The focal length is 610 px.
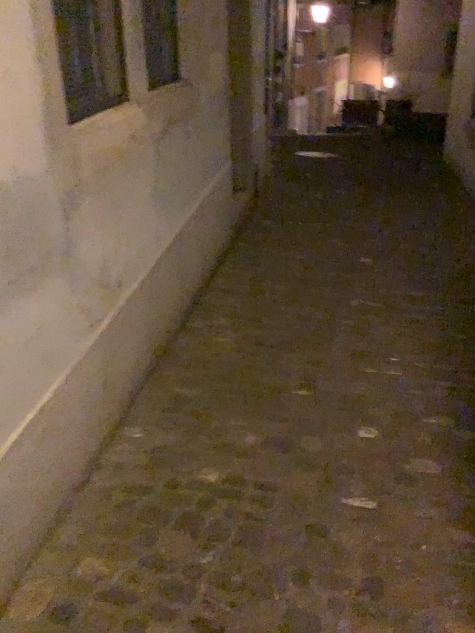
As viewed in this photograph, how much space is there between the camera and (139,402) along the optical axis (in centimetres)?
246

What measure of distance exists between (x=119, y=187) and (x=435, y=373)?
5.10ft

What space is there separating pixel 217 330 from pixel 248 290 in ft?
2.08

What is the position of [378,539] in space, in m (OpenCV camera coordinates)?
(0.40, 0.64, 1.75)

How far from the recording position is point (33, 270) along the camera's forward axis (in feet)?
5.16

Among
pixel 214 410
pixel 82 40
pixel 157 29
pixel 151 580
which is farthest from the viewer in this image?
pixel 157 29

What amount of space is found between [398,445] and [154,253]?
1283 mm

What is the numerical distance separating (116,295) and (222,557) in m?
1.00

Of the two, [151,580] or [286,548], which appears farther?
[286,548]

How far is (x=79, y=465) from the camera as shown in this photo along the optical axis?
6.46ft

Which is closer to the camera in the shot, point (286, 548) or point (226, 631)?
point (226, 631)

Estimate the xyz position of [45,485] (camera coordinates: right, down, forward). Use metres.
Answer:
(-0.54, 0.47, 1.71)

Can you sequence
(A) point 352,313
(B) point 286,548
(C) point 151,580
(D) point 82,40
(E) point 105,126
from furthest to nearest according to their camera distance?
(A) point 352,313, (E) point 105,126, (D) point 82,40, (B) point 286,548, (C) point 151,580

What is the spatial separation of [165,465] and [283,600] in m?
0.66

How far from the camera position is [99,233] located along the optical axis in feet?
6.66

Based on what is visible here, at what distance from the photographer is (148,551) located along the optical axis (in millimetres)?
1702

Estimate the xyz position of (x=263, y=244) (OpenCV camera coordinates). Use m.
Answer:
(0.20, -0.55, 4.61)

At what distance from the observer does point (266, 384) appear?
2594 mm

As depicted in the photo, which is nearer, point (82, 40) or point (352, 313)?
point (82, 40)

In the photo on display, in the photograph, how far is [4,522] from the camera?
4.90ft

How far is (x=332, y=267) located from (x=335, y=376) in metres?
1.55

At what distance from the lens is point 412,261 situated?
4.16 meters

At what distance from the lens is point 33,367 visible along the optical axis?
1.61 metres
